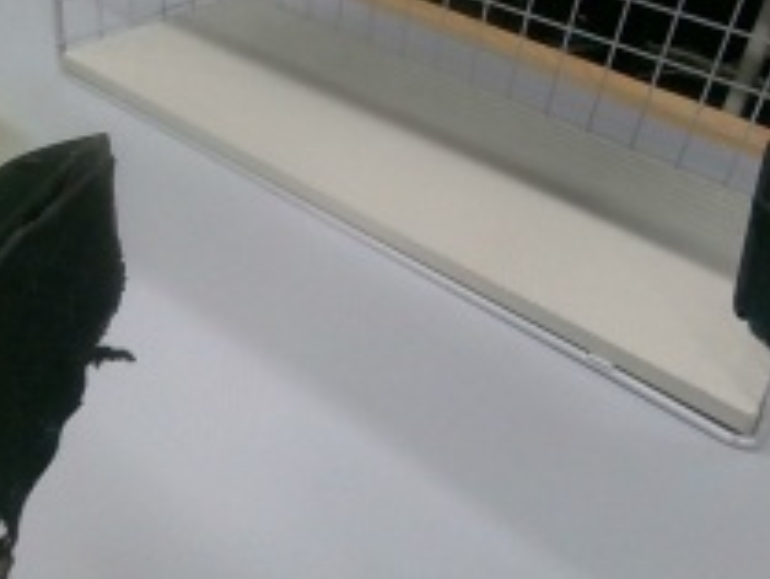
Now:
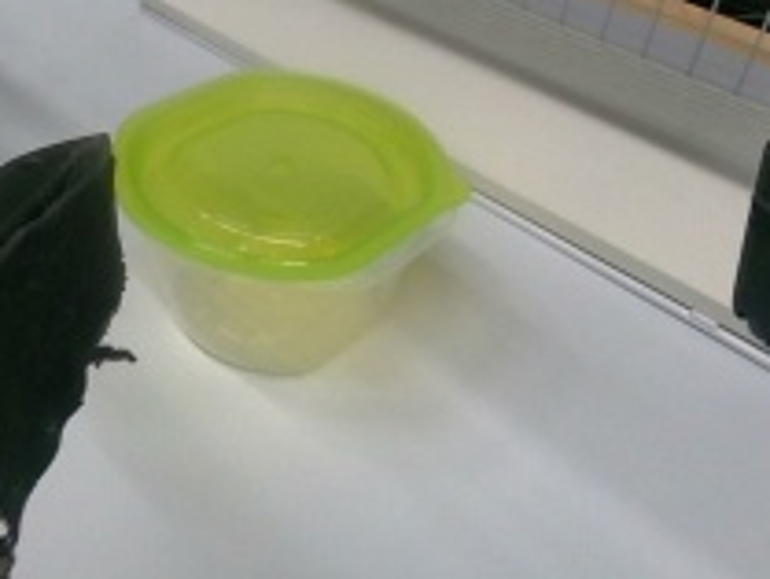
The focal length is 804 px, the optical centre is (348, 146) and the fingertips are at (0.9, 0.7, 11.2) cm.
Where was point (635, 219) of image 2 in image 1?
[538, 268]
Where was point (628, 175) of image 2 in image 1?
[531, 226]
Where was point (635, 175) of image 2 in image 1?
[538, 226]
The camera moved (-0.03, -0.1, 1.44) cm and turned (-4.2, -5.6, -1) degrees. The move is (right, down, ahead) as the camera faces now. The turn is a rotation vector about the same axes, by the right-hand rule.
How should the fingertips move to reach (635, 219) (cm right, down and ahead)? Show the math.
Match in image 1: (538, 268)
Lens distortion: small, but the point shifts too little to triangulate reliably
Depth by eye ~ 32.2 cm
Right of the camera = (x - centre x) * depth / focal length = (635 - 348) * 32.2 / 804 = 11.5 cm
Down from the camera = (y - centre y) * depth / focal length = (219 - 146) * 32.2 / 804 = 2.9 cm
Offset = (right, down, depth) - fingertips = (11.5, 2.9, 32.2) - (0.9, 0.7, 11.2) = (10.6, 2.2, 21.0) cm
Would the fingertips close on that exact spot? no
